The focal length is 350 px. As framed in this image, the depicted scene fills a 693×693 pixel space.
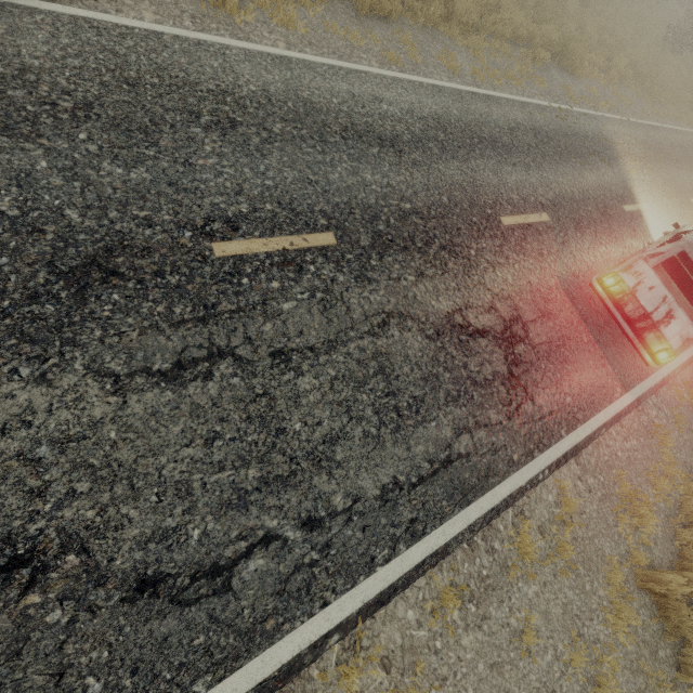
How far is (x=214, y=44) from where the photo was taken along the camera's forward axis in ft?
16.4

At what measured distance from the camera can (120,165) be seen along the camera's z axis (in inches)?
142

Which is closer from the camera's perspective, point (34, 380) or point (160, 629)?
point (160, 629)

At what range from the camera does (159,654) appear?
2.45 meters

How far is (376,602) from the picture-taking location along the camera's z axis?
321cm

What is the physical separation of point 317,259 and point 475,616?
4.29m

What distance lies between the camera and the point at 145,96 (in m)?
4.09

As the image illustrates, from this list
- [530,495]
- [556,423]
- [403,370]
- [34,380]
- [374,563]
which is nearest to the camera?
[34,380]

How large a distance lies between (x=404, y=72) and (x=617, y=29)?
56.3ft

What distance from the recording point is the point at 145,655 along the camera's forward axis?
2.42 m

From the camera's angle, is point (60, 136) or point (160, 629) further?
point (60, 136)

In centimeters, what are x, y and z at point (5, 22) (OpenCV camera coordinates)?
(-371, -353, 378)

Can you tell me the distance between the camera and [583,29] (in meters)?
14.1

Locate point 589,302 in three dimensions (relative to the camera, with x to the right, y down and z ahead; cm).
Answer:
(449, -81, 640)

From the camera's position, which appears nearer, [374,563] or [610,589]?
[374,563]

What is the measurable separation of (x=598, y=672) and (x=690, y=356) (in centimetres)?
669

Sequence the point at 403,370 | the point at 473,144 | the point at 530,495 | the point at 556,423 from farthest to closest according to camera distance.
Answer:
the point at 473,144 → the point at 556,423 → the point at 530,495 → the point at 403,370

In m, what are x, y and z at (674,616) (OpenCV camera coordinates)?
(4.26, 3.51, 4.50)

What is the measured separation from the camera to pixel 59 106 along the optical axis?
360cm

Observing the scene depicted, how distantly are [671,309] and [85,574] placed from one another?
8017mm

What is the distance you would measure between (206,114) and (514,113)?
24.6 ft

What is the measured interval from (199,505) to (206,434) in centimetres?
56

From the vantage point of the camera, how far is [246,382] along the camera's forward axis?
331 centimetres
